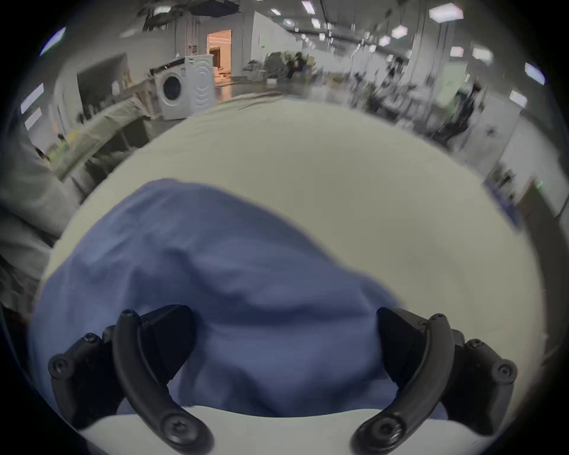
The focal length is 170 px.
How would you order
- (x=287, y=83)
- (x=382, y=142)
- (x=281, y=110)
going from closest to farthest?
(x=382, y=142) < (x=281, y=110) < (x=287, y=83)

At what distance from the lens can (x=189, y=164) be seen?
225 millimetres

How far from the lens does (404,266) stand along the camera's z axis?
5.17 inches

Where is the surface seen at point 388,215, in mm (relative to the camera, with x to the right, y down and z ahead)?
(120, -14, 171)

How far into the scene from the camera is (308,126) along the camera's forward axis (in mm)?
327

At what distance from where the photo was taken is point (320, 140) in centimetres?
28.3

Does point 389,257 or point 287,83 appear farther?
point 287,83

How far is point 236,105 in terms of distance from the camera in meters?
0.449

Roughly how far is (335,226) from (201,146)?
10.74 inches

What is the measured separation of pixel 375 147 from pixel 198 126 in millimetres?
415

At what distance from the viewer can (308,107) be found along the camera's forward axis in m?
0.450

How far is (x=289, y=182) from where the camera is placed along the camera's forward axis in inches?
7.76

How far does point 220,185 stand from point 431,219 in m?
0.281

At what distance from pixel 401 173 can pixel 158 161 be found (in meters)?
0.437

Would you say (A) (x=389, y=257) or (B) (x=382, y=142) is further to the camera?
(B) (x=382, y=142)

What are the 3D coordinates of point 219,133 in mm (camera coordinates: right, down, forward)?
(-135, -197, 297)

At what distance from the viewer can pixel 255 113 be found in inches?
15.27
